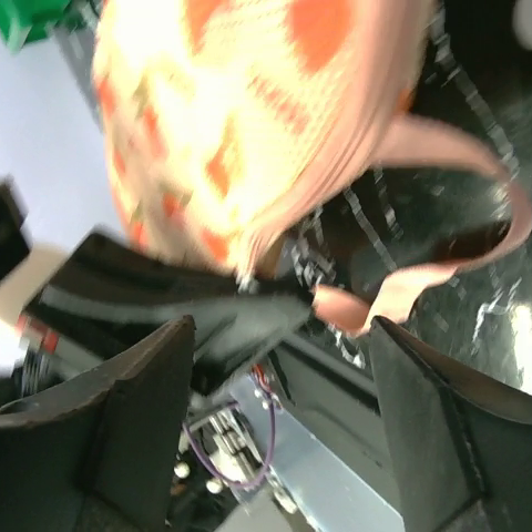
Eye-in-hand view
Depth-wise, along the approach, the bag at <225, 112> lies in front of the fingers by 43 mm.
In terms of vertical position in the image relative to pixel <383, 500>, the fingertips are further up.
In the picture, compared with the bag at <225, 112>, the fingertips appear lower.
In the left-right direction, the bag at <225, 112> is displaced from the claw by 16 mm to the left.
